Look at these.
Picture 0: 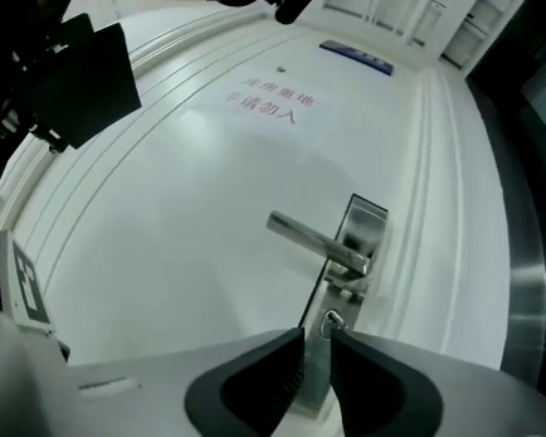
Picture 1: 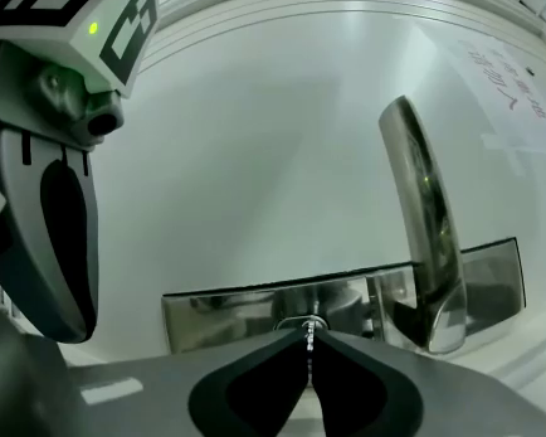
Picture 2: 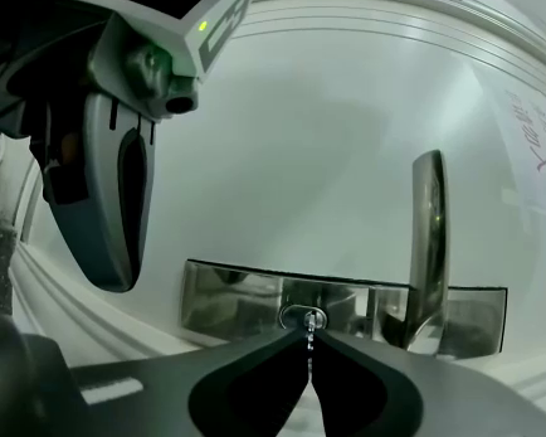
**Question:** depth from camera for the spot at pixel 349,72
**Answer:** 22.1cm

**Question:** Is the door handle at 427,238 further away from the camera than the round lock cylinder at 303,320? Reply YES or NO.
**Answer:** NO

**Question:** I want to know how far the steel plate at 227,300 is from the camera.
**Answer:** 16.9cm

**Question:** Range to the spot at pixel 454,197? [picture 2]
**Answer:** 13.7cm

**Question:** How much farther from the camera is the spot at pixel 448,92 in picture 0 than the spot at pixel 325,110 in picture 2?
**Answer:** 24.8cm

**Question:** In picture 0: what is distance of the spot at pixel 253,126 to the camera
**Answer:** 36.9cm

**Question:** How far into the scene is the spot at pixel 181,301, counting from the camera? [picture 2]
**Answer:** 19.0cm

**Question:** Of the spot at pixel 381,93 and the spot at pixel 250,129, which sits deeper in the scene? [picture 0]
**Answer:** the spot at pixel 381,93

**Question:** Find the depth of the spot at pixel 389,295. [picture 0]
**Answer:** 20.5cm

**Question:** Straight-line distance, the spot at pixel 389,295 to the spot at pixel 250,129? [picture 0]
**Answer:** 37.4cm

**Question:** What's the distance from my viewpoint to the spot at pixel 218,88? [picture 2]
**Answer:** 27.7cm

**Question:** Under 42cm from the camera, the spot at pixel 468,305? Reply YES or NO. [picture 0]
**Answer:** YES

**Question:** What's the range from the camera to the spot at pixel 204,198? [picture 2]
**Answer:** 21.8cm

